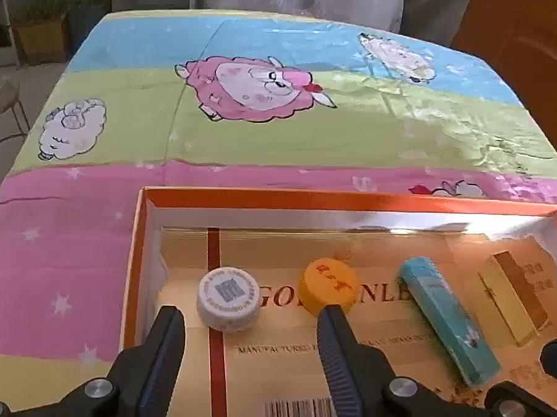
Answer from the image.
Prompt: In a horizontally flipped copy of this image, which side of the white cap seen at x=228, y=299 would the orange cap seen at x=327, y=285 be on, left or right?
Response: left

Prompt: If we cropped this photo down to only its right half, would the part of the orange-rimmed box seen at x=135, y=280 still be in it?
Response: no

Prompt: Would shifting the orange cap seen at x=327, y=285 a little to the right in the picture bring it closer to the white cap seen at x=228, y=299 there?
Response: no

